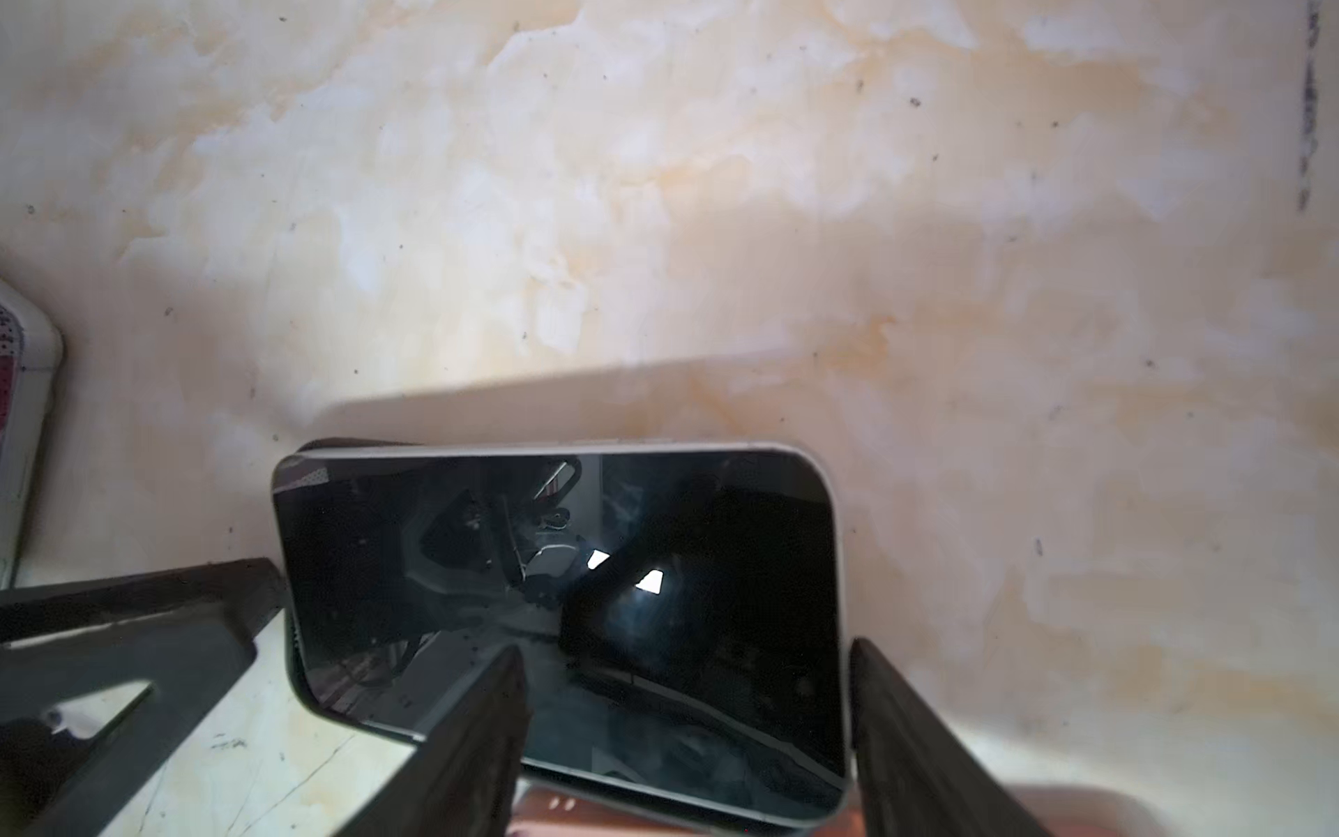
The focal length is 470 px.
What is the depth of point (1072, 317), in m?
0.093
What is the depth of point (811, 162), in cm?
10.4
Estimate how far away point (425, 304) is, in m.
0.127
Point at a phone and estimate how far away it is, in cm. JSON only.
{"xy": [648, 565], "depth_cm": 9.8}
